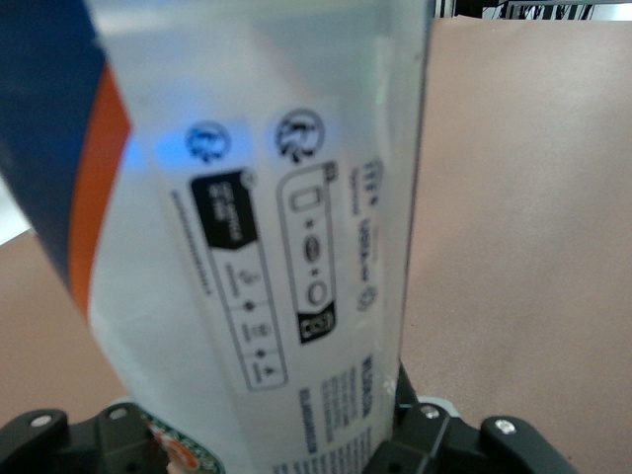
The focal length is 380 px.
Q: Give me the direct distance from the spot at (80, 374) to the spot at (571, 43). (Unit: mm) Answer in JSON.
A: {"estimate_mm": 957}
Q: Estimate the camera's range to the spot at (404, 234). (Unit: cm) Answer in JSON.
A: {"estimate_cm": 8.7}
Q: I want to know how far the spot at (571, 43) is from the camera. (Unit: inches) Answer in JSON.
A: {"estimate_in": 29.6}
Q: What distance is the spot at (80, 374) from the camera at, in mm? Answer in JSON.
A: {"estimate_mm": 250}
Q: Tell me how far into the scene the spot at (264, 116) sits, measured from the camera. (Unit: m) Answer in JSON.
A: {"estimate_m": 0.048}
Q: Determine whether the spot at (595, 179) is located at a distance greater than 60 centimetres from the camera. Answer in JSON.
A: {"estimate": false}
